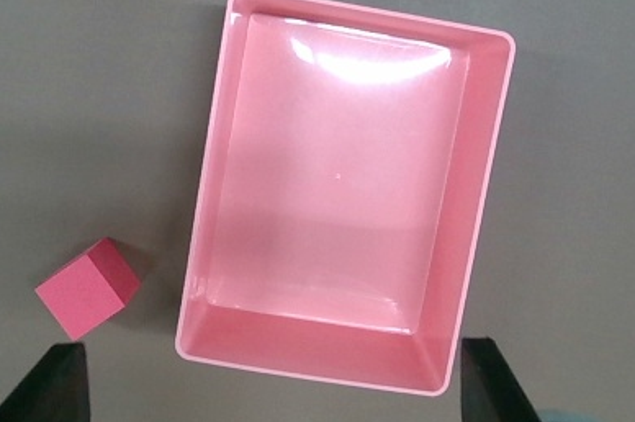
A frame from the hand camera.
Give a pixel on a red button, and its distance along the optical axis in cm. Not in this picture.
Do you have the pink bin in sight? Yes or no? Yes.
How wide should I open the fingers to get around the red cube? 8.1 cm.
